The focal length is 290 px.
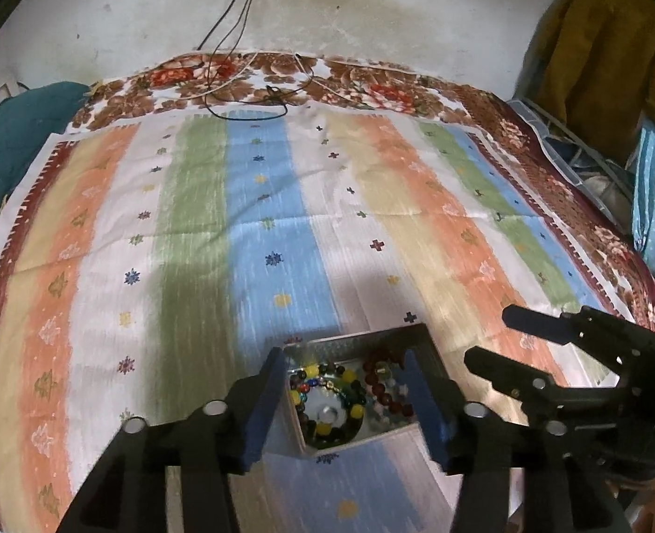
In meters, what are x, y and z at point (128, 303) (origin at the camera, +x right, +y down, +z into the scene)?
(-0.230, 0.038, 0.271)

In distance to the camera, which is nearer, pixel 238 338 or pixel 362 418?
pixel 362 418

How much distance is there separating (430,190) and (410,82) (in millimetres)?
610

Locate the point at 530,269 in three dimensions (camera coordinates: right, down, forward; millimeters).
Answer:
(379, -1, 441)

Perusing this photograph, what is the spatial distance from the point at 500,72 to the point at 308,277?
128.6 centimetres

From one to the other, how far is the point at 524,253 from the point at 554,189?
52.5 centimetres

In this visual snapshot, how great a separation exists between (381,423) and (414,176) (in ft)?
1.486

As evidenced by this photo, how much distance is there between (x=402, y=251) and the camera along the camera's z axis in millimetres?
394

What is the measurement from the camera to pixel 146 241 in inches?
12.86

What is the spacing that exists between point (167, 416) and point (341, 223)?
0.324 m

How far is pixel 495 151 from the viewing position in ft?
2.581

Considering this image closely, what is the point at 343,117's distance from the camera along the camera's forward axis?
2.088 ft

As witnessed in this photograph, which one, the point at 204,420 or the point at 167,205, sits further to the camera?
the point at 167,205

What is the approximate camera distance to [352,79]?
29.63 inches

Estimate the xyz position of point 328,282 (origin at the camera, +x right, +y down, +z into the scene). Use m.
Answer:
(0.002, 0.019, 0.342)

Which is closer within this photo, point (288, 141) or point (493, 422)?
point (493, 422)

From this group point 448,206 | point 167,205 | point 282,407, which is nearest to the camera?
point 282,407

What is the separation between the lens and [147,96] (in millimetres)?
567

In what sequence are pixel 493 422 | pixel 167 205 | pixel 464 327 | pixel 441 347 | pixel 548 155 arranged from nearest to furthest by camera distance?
1. pixel 493 422
2. pixel 441 347
3. pixel 464 327
4. pixel 167 205
5. pixel 548 155

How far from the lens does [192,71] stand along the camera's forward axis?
65.3 cm

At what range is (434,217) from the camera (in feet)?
1.507

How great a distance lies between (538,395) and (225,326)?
0.278 m

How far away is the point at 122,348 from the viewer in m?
0.239
